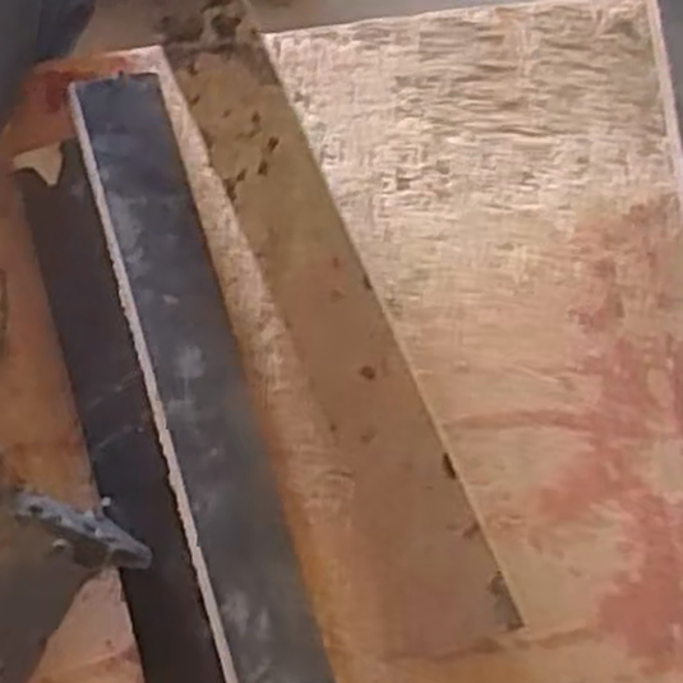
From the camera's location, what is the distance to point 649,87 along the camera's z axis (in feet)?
1.818

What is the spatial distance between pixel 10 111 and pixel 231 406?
200 mm

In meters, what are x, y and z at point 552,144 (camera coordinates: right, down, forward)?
(0.113, -0.106, 0.549)

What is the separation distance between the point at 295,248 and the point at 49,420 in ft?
0.508

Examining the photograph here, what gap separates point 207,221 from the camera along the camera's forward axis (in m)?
0.534

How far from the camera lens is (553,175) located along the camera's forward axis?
1.796ft

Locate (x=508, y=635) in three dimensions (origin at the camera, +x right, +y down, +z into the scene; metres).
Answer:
(0.079, 0.138, 0.520)

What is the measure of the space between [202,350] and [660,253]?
24.3 centimetres

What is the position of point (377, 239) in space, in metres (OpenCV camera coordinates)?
(0.018, -0.054, 0.537)

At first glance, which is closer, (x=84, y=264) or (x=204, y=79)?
(x=204, y=79)

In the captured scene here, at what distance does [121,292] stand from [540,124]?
0.790ft

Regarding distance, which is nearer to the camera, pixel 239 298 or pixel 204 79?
pixel 204 79

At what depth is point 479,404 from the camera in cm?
53.2

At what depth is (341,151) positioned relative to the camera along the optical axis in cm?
54.2

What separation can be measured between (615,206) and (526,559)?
0.186 metres

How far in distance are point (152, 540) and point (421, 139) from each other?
247 mm

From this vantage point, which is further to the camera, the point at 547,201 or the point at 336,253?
the point at 547,201

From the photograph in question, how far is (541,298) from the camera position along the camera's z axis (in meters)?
0.540

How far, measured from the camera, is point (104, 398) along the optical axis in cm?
50.8

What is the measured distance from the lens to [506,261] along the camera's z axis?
54.0 centimetres

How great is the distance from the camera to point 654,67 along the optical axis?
0.554 metres
